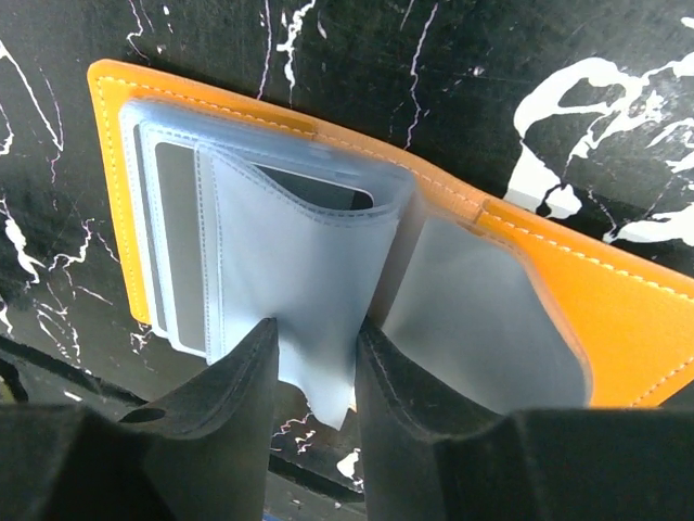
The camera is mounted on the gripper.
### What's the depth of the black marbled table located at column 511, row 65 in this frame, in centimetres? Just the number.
9.3

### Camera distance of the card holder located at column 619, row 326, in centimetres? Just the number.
11.7

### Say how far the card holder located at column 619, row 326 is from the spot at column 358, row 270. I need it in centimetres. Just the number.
6.5

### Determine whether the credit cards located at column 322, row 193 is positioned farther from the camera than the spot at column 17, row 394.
No

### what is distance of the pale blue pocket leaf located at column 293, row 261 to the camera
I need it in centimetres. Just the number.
11.6

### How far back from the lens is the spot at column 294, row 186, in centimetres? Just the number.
10.6

